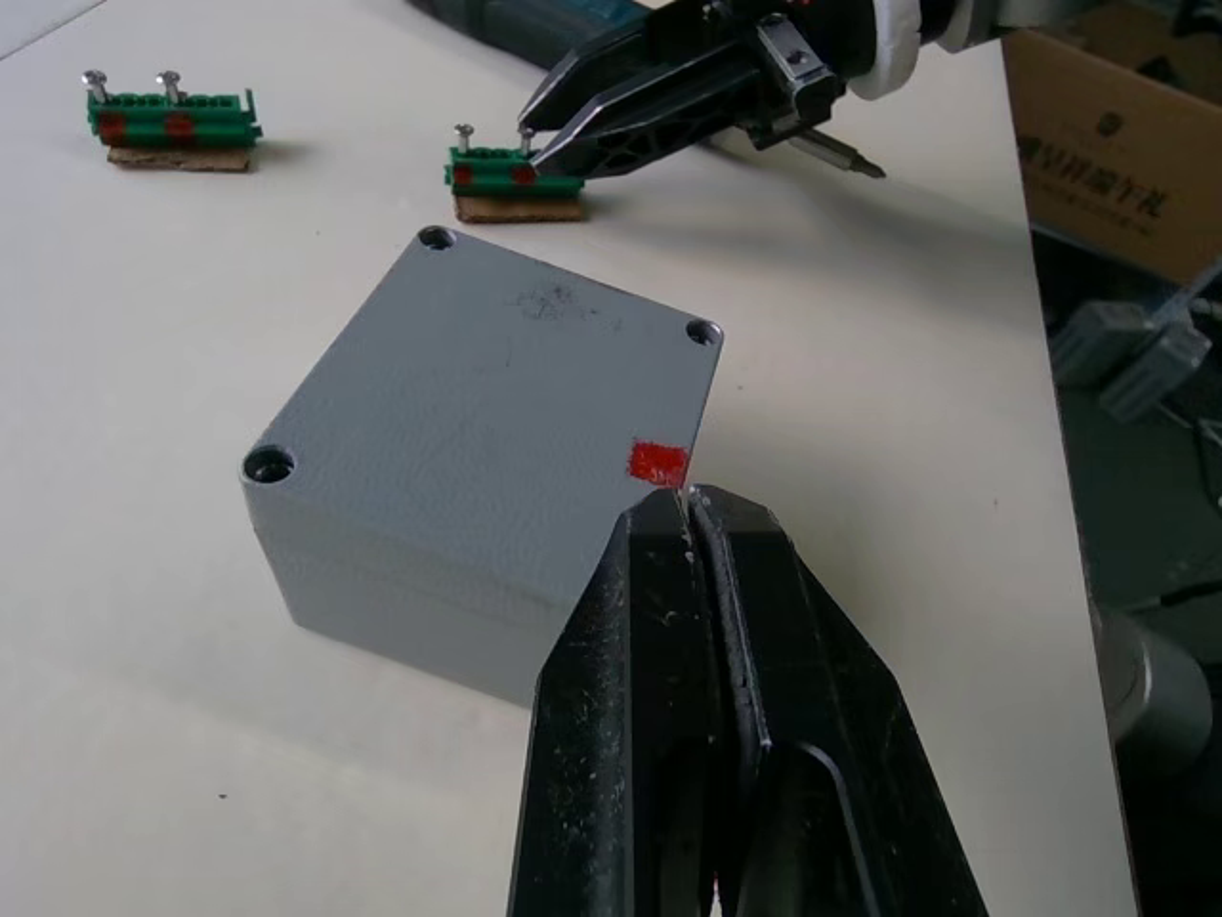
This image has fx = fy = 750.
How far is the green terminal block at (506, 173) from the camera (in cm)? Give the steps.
Actual size ≈ 4.0 cm
Endpoints: (445, 170), (565, 176)
Apparent size = √((565 - 445)² + (176 - 170)²) = 120 px
Distance = focal length · actual size / apparent size = 750 · 4.0 / 120 = 25.0 cm
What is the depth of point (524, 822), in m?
0.05
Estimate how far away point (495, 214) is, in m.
0.25
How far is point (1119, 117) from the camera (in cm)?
111.8
